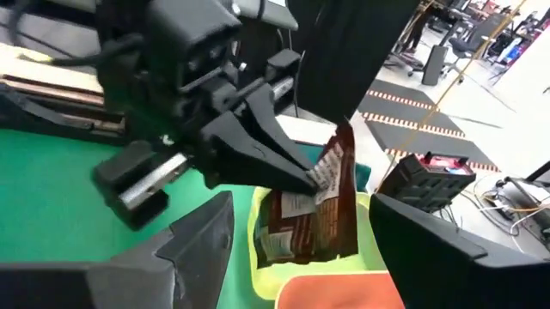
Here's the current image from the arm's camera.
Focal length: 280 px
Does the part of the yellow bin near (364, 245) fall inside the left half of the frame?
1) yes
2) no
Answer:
2)
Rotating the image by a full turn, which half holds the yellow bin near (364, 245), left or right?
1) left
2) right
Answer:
2)
